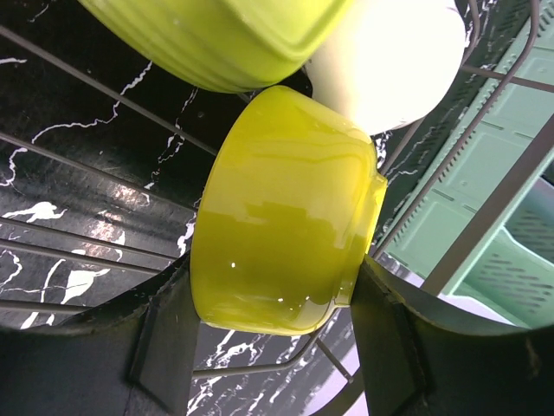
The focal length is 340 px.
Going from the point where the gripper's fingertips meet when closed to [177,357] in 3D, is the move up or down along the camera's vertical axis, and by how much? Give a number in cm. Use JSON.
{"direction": "down", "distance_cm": 2.5}

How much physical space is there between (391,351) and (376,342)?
0.046 feet

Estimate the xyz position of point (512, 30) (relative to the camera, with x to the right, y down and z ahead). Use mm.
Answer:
(223, -173, 322)

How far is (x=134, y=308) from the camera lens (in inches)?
3.20

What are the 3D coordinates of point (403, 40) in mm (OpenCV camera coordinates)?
(54, -75, 148)

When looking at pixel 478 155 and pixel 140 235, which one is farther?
pixel 478 155

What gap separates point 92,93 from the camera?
14.1 cm

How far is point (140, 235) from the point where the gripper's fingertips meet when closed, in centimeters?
8.7

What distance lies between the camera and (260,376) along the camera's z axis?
1.216ft

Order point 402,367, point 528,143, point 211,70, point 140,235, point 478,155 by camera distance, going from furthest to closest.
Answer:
point 478,155 > point 528,143 > point 140,235 > point 211,70 > point 402,367

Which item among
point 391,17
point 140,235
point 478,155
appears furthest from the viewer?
point 478,155

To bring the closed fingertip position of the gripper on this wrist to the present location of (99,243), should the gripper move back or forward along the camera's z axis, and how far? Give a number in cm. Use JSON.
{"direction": "forward", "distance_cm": 2.6}

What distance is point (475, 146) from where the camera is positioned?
0.33m

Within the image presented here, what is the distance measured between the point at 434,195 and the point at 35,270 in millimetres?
338

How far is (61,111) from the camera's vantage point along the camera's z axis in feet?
0.45

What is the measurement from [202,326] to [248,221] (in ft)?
0.61

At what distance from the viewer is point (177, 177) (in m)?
0.18

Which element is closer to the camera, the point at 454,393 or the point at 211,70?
the point at 454,393

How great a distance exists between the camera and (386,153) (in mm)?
297

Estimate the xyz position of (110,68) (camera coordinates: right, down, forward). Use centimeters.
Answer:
(-7.1, -6.0, 14.1)

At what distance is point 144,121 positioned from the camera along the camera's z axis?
160 millimetres

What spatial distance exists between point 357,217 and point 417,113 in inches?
3.64

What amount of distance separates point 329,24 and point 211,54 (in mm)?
41

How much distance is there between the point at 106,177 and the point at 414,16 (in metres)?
0.16

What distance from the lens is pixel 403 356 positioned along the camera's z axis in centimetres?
8.1

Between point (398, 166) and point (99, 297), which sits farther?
point (398, 166)

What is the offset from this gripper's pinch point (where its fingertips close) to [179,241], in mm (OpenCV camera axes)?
(-60, -1, 60)
